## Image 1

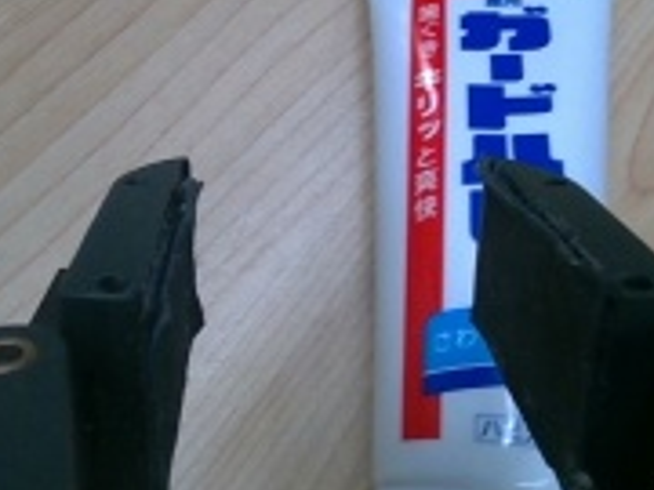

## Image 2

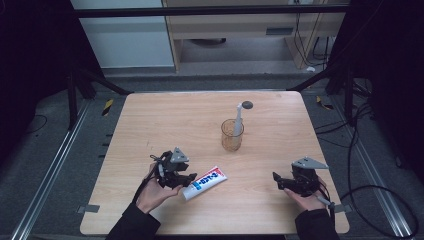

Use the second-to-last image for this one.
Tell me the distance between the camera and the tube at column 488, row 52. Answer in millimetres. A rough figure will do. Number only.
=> 169
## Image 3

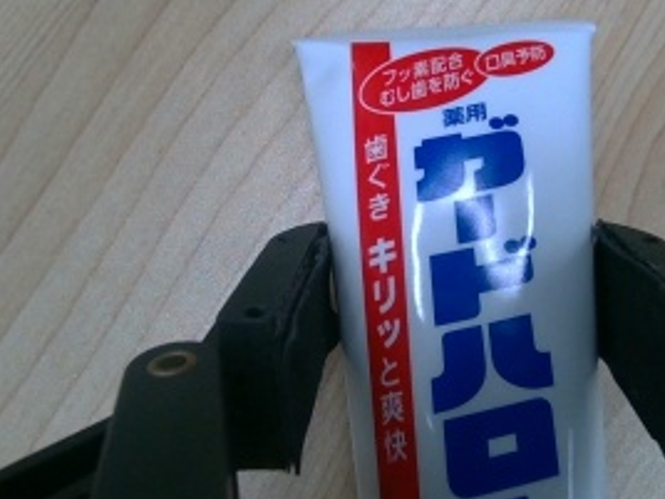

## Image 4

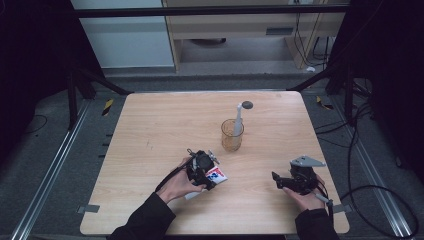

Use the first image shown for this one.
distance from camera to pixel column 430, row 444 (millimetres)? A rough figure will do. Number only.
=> 142
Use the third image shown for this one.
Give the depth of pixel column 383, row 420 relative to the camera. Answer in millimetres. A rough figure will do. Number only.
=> 87
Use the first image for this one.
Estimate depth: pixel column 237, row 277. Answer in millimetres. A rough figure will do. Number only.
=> 173
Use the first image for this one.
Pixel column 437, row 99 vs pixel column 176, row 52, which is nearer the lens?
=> pixel column 437, row 99
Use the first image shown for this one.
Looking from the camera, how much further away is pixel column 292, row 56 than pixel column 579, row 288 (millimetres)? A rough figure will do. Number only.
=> 111
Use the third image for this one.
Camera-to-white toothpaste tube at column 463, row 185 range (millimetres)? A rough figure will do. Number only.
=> 92
